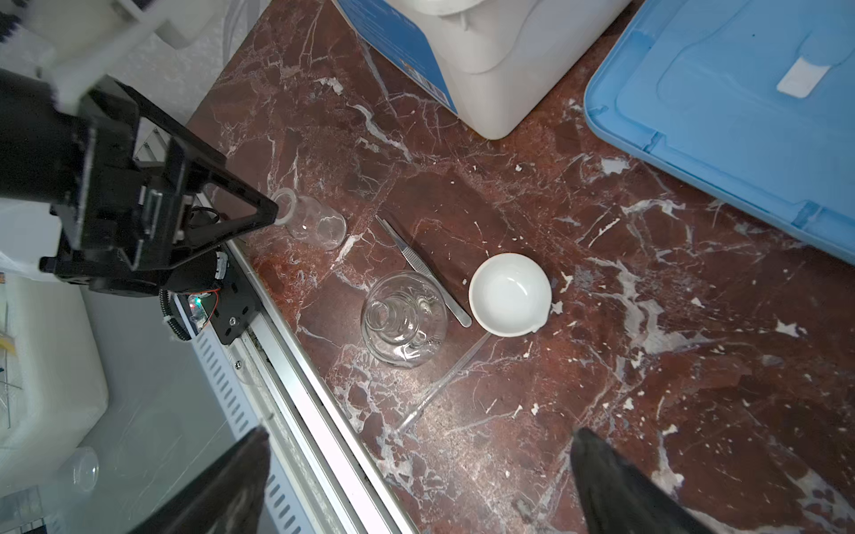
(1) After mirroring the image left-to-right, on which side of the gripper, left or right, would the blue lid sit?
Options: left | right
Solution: left
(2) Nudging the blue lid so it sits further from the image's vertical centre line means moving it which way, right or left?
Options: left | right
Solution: right
